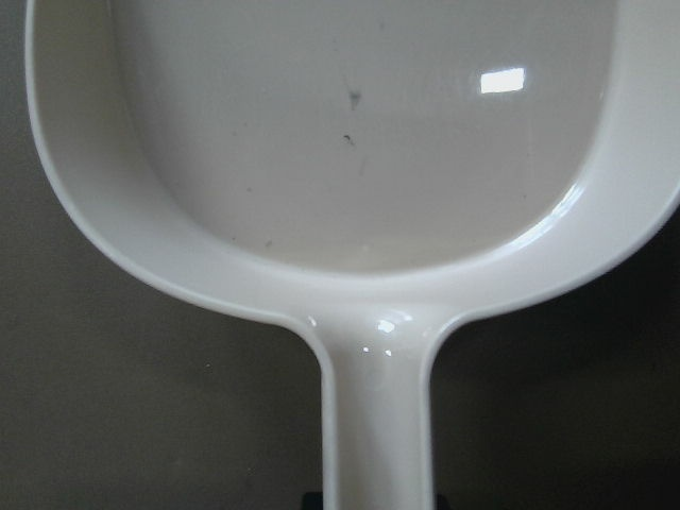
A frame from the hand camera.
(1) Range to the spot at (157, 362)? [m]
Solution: 0.213 metres
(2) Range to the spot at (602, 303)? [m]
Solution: 0.213 metres
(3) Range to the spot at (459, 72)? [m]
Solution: 0.192 metres
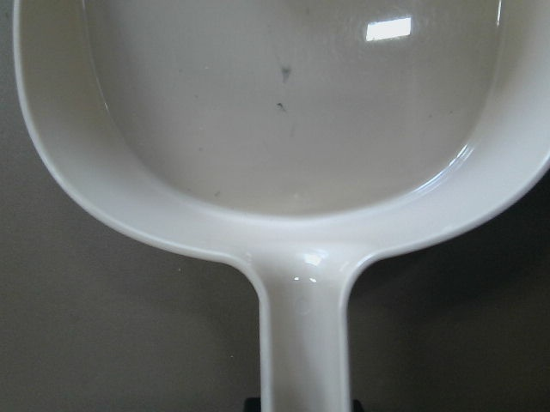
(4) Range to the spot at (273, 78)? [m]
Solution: 0.189 metres
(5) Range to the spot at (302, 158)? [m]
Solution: 0.190 metres
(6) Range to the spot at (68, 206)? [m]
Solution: 0.209 metres
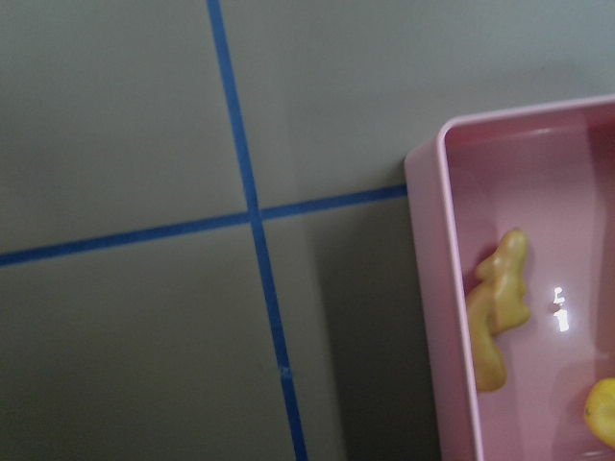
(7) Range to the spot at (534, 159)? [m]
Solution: 0.376 metres
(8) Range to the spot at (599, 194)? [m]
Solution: 0.383 metres
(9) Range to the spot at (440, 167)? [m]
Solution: 0.272 metres
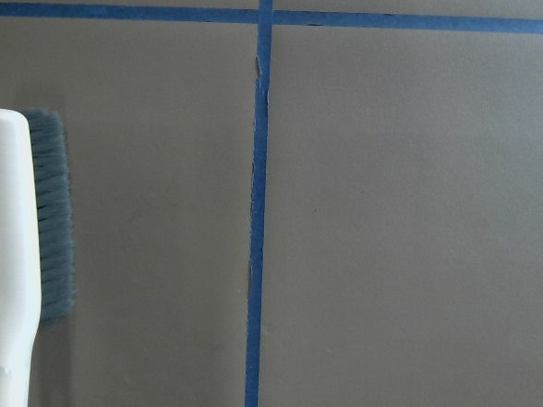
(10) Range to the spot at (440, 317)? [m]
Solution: 0.315 metres
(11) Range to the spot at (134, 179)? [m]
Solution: 0.316 metres
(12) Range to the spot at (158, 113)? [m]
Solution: 0.312 metres
